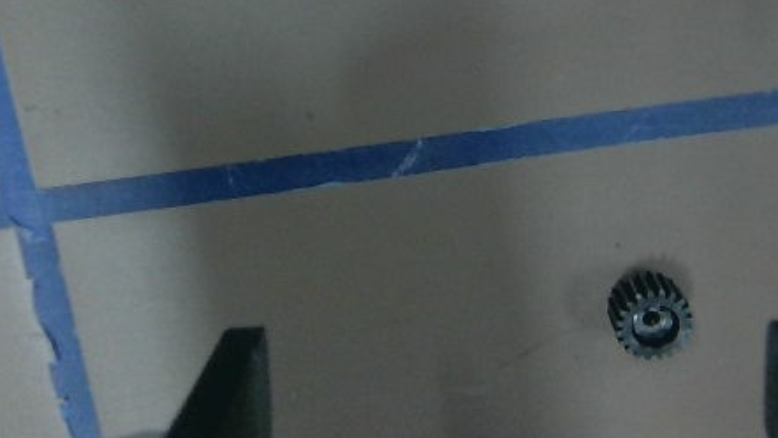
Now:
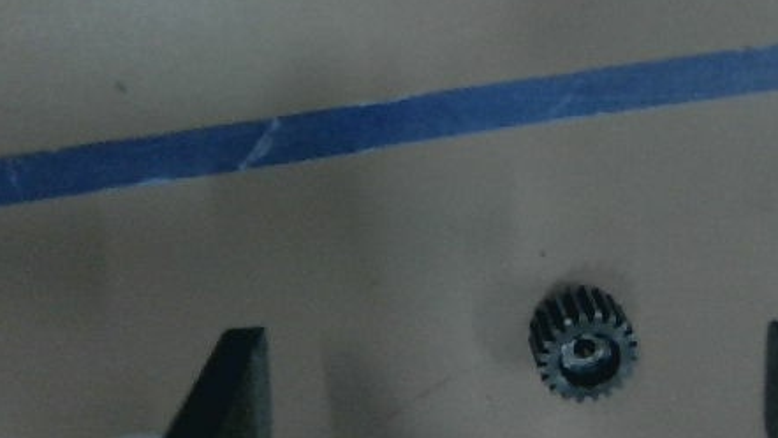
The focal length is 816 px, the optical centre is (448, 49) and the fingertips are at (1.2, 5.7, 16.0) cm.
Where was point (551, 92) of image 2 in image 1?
[624, 122]
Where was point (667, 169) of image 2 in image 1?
[714, 182]
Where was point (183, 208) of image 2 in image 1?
[350, 204]
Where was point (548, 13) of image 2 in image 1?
[621, 63]
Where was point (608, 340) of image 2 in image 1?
[669, 312]
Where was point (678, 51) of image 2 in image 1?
[721, 92]
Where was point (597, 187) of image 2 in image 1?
[660, 194]
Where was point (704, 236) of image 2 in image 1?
[744, 234]
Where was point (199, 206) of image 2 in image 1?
[362, 203]
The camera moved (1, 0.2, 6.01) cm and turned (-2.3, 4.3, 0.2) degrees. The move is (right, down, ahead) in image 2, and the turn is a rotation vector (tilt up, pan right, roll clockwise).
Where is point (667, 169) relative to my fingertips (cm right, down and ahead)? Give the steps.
In image 1: (714, 182)
Lens distortion: small
With the camera's turn undone = (714, 182) rotated by (2.3, -4.3, -0.2) degrees = (647, 145)
Parallax in y = 145 - 169 = -24 px
Pixels from centre = 145 - 49 = 96 px
Depth = (focal length * move down - pixels from centre * move ahead) / parallax = (816 * 0.2 - 96 * 6.01) / (-24) = (163.2 - 576.96) / (-24) = -413.76 / (-24) = 17.2 cm
Right of the camera = (x - centre x) * depth / focal length = (667 - 448) * 17.2 / 816 = 4.6 cm
Down from the camera = (y - centre y) * depth / focal length = (169 - 49) * 17.2 / 816 = 2.5 cm
From the fingertips = (right, down, depth) - fingertips = (4.6, 2.5, 17.2) - (1.2, 5.7, 16.0) = (3.4, -3.2, 1.2) cm
Between the fingers? no
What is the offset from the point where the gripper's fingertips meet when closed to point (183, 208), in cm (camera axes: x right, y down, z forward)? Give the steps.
In image 1: (350, 204)
Lens distortion: small
With the camera's turn undone = (350, 204) rotated by (2.3, -4.3, -0.2) degrees = (289, 172)
Parallax in x = 289 - 183 = 106 px
Pixels from centre = 289 - 448 = -159 px
Depth = (focal length * move right - pixels from centre * move ahead) / parallax = (816 * 1 - (-159) * 6.01) / 106 = (816 - (-955.59)) / 106 = 1771.59 / 106 = 16.7 cm
Right of the camera = (x - centre x) * depth / focal length = (183 - 448) * 16.7 / 816 = -5.4 cm
Down from the camera = (y - centre y) * depth / focal length = (208 - 49) * 16.7 / 816 = 3.3 cm
From the fingertips = (right, down, depth) - fingertips = (-5.4, 3.3, 16.7) - (1.2, 5.7, 16.0) = (-6.6, -2.4, 0.7) cm
Between the fingers? no
